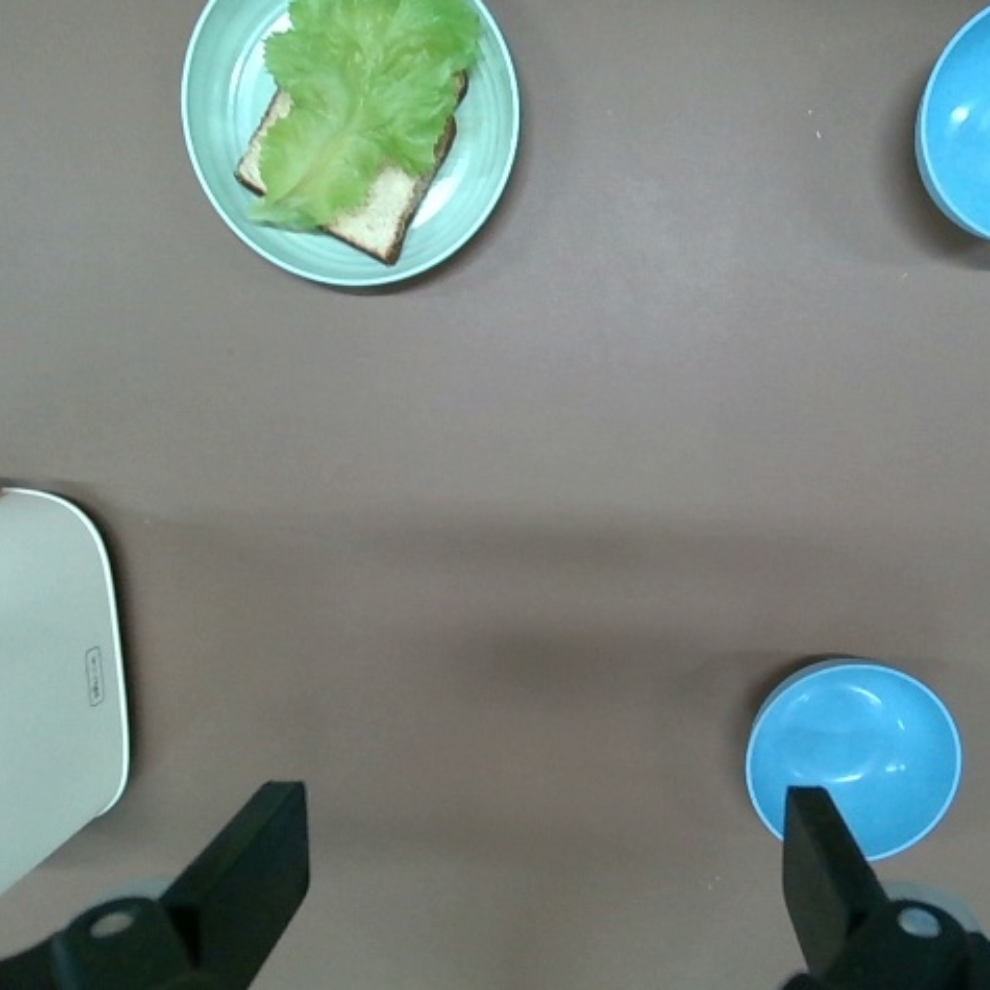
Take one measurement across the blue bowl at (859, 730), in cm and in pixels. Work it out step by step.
Physical span ≈ 13.0 cm
Edge pixels: (754, 731), (958, 783)
Apparent span = √((958 − 754)² + (783 − 731)²) = 211 px
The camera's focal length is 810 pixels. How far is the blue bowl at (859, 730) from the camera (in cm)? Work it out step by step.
Distance = focal length × physical span / apparent span = 810 × 13.0 / 211 = 49.9 cm
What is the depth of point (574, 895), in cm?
58.1
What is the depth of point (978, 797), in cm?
56.3
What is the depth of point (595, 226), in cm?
50.6
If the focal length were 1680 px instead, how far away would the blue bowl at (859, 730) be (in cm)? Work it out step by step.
Distance = focal length × physical span / apparent span = 1680 × 13.0 / 211 = 103.5 cm
